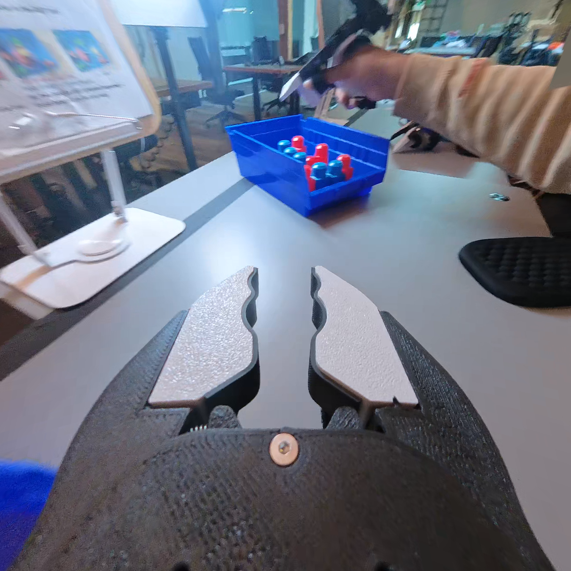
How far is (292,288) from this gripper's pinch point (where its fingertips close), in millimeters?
186

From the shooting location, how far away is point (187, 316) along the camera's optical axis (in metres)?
0.091

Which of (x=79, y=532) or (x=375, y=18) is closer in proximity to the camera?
(x=79, y=532)

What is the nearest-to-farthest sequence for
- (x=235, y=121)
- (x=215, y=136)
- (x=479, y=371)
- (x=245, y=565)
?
(x=245, y=565)
(x=479, y=371)
(x=215, y=136)
(x=235, y=121)

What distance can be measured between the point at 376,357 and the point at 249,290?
0.188ft

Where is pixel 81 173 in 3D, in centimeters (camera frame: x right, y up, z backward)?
(-131.8, 72.5, -154.6)

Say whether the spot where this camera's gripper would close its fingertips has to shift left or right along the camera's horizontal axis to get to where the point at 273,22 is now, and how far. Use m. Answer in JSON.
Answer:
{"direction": "left", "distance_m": 0.216}

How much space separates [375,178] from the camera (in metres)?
0.483

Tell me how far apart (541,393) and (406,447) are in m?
0.293

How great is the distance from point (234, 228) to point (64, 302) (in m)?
0.261

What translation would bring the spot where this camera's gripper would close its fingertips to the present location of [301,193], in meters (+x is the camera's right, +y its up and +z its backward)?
(0.029, 0.154, -0.280)

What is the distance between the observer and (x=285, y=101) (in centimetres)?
405.2

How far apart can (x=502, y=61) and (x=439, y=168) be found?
5.869 m

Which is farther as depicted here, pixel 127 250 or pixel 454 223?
pixel 454 223

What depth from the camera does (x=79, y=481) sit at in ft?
0.158

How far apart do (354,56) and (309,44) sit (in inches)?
250.80

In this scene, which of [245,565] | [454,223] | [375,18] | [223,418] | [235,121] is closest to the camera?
[245,565]

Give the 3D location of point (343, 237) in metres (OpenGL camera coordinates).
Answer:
(0.099, 0.083, -0.414)

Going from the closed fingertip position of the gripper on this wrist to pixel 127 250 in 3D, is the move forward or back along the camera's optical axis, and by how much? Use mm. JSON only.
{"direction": "forward", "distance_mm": 238}

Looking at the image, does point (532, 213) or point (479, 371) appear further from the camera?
point (532, 213)

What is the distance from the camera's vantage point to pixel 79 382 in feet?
0.787

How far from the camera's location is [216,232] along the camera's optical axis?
42.6 cm

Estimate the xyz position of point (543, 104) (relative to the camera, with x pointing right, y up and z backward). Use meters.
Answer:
(0.323, 0.227, -0.300)

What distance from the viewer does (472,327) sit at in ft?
0.932

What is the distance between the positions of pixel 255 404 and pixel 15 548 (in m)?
0.179

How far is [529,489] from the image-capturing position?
0.182 m

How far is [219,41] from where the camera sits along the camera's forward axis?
4.561 meters
